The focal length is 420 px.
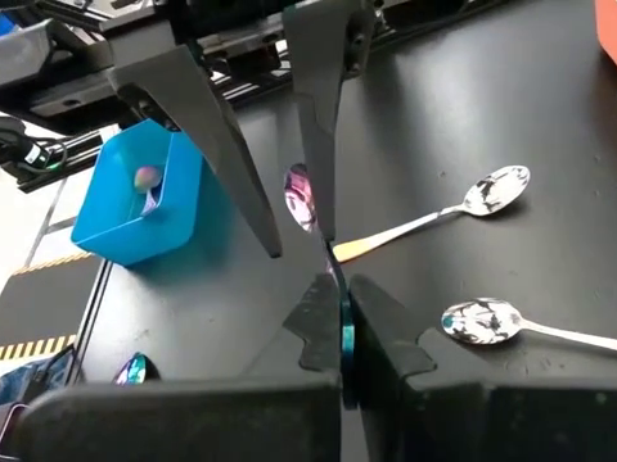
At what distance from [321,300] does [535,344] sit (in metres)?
0.243

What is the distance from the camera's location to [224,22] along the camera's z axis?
148 mm

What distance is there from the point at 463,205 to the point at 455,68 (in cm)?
19.5

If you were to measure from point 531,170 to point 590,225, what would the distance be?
6.7cm

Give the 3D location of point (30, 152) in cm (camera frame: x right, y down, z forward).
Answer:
(-48.9, -13.9, 71.7)

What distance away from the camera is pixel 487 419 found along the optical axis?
0.042 metres

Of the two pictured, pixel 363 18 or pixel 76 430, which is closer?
pixel 76 430

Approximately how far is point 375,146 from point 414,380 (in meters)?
0.399

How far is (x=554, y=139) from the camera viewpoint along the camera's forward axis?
355mm

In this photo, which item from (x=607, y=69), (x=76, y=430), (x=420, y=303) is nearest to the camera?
(x=76, y=430)

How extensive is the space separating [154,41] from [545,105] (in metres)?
0.365

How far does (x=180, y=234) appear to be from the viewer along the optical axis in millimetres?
466

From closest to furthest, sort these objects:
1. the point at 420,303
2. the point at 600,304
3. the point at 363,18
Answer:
the point at 363,18, the point at 600,304, the point at 420,303

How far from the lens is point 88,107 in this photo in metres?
0.174

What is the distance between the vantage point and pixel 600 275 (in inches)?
11.03

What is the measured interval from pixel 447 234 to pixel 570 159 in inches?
4.46

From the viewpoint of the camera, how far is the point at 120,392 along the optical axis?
0.035 m

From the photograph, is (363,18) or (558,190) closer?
(363,18)

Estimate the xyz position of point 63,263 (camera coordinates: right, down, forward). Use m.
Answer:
(-1.207, 0.162, 2.024)

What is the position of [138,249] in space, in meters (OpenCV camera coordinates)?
(-0.192, 0.021, 0.467)

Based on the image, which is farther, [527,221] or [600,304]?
[527,221]

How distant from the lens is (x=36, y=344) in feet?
5.665

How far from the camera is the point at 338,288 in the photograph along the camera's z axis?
0.311 ft
